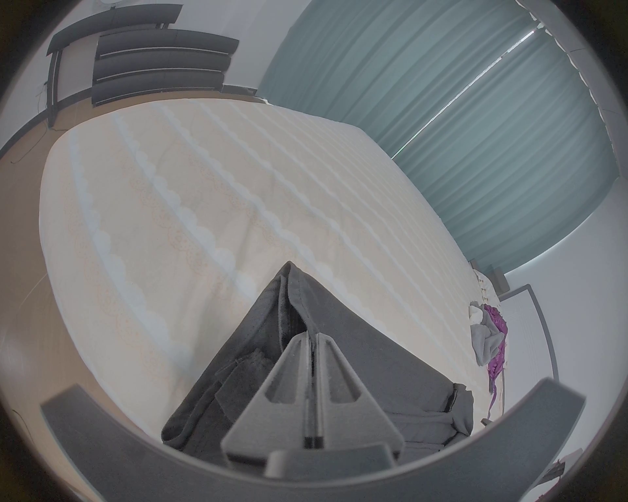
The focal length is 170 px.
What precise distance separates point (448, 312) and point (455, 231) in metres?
1.441

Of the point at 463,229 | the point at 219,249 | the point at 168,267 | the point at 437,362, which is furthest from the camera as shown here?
the point at 463,229

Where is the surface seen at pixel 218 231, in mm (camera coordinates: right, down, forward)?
(-92, -19, 151)

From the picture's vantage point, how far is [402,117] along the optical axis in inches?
42.79

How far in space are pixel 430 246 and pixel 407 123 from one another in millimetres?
1248

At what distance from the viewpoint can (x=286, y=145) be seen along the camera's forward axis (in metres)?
0.312

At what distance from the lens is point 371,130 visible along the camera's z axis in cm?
127.0

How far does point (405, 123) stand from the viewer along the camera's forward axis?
1.099 m

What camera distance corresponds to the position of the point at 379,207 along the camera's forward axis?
0.408 metres

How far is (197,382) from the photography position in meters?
0.084

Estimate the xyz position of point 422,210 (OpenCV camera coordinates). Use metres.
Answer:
(0.561, -0.207, 0.766)

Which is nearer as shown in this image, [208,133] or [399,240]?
[208,133]

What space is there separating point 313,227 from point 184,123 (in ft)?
0.882

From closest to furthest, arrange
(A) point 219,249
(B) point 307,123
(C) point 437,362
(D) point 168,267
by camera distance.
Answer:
(D) point 168,267 → (A) point 219,249 → (C) point 437,362 → (B) point 307,123

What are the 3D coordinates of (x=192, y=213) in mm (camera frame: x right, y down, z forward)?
(-118, -37, 143)

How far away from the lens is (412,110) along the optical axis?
1015 millimetres

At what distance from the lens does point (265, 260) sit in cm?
16.6

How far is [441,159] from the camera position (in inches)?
43.28

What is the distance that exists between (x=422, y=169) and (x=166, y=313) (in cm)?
171.5

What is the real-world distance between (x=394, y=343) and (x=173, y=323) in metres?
0.248

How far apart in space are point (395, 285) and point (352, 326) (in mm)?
145

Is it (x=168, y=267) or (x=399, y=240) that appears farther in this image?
(x=399, y=240)
